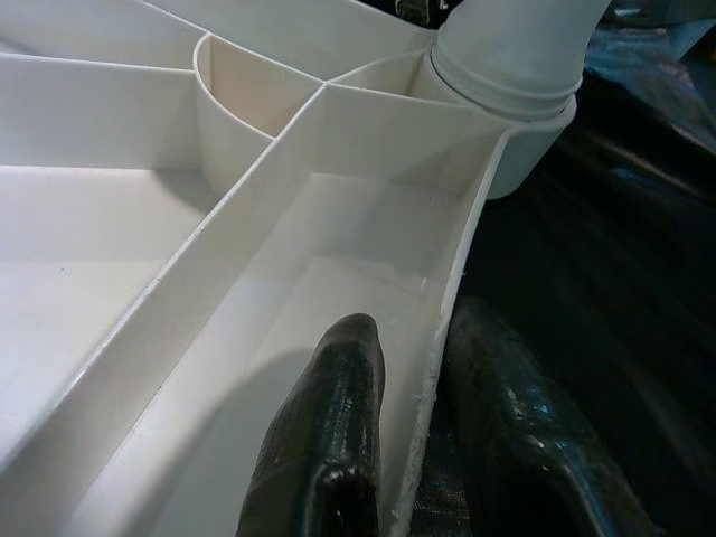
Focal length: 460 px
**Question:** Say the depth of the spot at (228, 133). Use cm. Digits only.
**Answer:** 15

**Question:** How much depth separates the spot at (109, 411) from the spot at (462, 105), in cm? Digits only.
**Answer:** 8

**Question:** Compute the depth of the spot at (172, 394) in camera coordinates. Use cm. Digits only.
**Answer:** 11

